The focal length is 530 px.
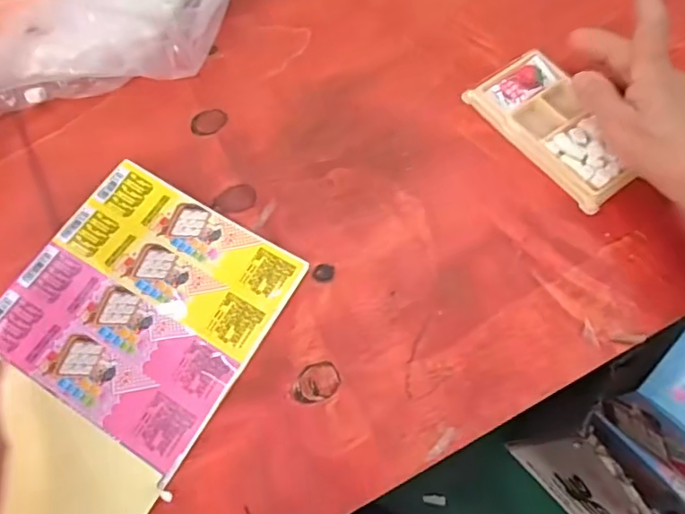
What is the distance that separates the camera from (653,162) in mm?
364

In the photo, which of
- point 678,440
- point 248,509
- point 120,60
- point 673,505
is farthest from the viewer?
point 673,505

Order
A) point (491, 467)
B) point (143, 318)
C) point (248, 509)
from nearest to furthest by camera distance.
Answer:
1. point (248, 509)
2. point (143, 318)
3. point (491, 467)

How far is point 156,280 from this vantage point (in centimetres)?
36.9

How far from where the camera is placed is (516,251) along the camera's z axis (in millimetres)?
391

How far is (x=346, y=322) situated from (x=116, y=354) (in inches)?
6.19

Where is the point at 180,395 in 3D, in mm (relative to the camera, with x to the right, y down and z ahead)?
(-106, 89, 340)

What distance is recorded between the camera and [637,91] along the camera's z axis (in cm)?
36.6

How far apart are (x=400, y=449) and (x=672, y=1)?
46.8 centimetres

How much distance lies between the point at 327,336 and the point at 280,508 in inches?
4.27

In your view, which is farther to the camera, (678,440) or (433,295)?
(678,440)

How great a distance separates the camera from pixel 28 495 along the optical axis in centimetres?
30.2

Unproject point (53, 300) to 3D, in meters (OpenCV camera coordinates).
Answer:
(-0.202, 0.030, 0.354)

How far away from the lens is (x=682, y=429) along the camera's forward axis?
2.025 feet

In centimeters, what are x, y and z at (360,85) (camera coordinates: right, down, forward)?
(1.5, -14.8, 44.7)

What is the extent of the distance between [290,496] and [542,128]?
1.083ft

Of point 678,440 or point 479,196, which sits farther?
point 678,440

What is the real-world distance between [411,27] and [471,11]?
0.060 meters

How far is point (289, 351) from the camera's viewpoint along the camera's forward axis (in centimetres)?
35.7

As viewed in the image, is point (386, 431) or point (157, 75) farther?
point (157, 75)

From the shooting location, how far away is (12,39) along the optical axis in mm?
395

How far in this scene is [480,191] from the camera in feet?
1.347

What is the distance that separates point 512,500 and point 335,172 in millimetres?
764
